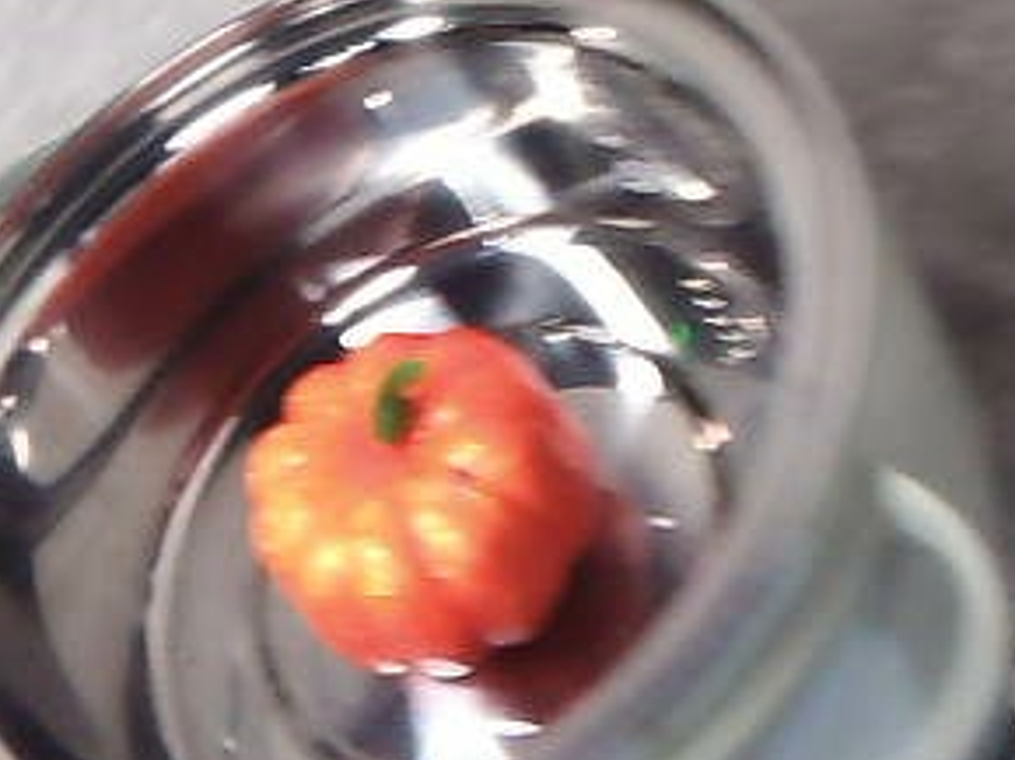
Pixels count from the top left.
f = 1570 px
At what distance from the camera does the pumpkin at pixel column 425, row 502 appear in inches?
about 13.6 inches
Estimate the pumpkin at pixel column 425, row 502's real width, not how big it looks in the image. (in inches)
about 3.0 inches
